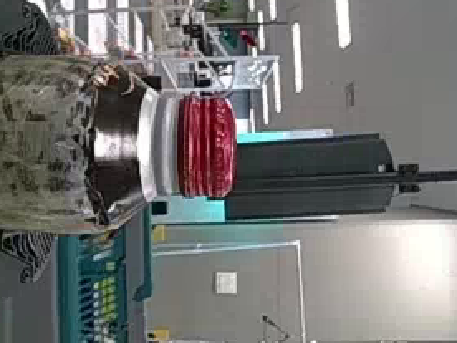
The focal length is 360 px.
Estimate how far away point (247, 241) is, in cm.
221.7
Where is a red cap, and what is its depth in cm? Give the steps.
Location: (206, 123)
Edges: (206, 98), (206, 196)
Size in the image = 196 - 98 = 98 px
Actual size: about 3.8 cm
Distance = focal length * actual size / size in the image = 360 * 3.8 / 98 = 14.0 cm
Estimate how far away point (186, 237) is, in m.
2.259
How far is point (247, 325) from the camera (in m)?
2.180
